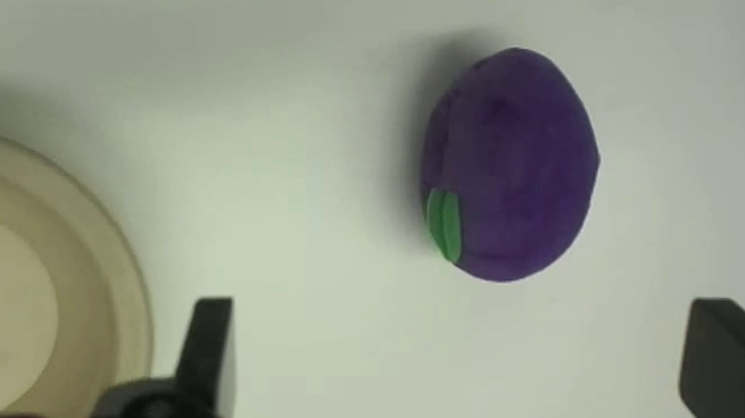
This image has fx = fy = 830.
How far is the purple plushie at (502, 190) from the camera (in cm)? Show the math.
Physical size ~ 8.8 cm
Edges: (482, 277), (535, 53)
Size in the image = sqrt((535 - 482)**2 + (277 - 53)**2) = 230 px
Distance from the camera = focal length * physical size / size in the image = 830 * 8.8 / 230 = 31.8 cm
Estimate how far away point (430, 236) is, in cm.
36.0
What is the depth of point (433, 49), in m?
0.343
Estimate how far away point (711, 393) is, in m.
0.149
